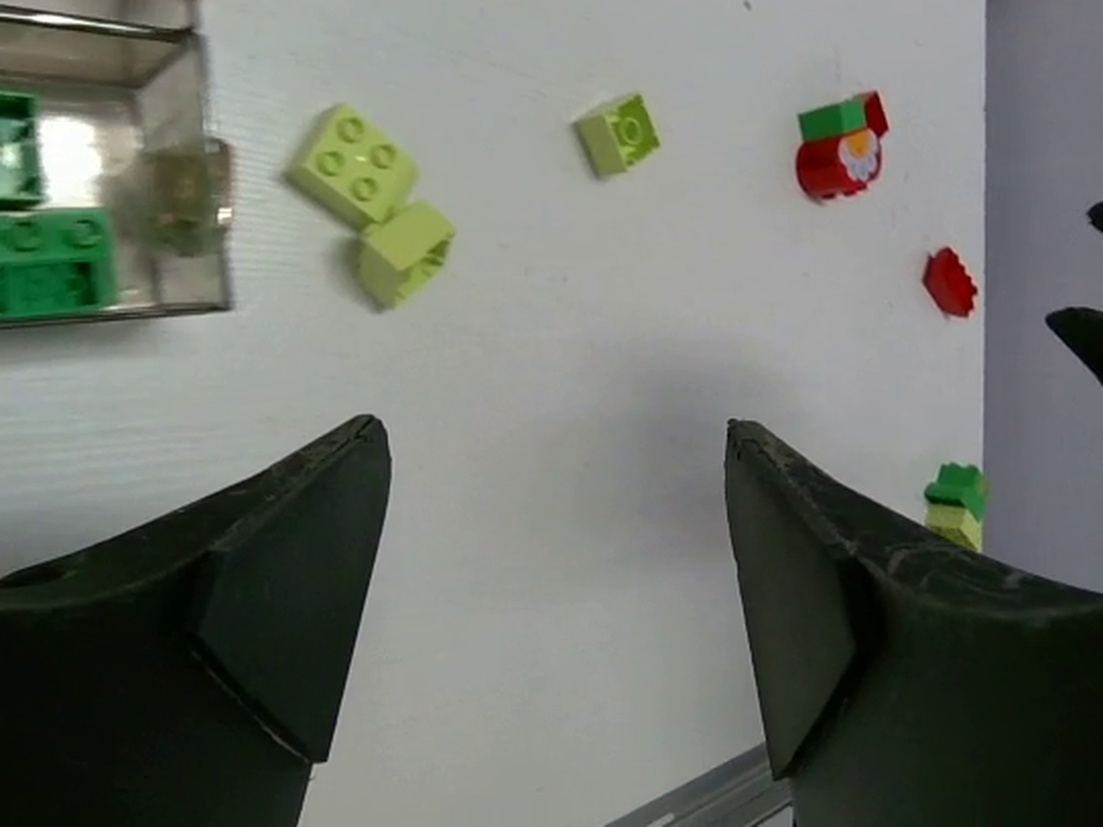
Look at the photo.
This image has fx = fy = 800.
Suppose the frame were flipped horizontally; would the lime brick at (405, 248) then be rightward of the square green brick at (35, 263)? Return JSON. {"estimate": "no"}
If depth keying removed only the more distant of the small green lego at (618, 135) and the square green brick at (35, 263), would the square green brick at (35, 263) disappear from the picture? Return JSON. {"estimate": "no"}
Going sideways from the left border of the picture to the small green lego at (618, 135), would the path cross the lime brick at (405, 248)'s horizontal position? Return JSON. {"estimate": "yes"}
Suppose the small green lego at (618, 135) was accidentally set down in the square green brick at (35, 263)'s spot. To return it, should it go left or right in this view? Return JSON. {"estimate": "right"}
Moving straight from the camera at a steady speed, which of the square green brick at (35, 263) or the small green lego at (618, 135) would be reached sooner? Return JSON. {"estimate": "the square green brick"}
